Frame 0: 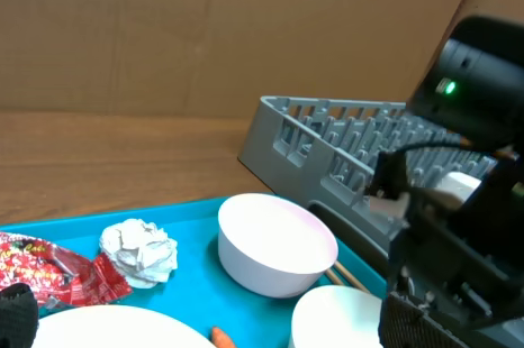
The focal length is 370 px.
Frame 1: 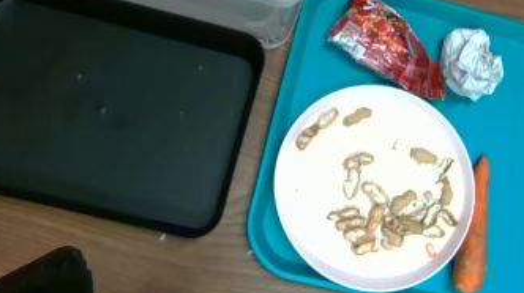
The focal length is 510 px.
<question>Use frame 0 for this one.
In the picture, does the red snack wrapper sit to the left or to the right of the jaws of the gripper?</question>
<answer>left</answer>
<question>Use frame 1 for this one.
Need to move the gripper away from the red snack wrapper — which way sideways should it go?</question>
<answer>left</answer>
